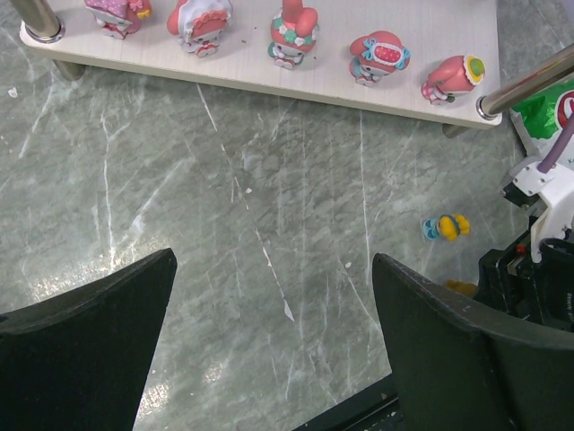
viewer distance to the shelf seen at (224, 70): 34.0 cm
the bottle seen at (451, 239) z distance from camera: Can't see any bottle
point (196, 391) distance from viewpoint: 35.3 cm
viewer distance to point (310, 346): 38.6 cm
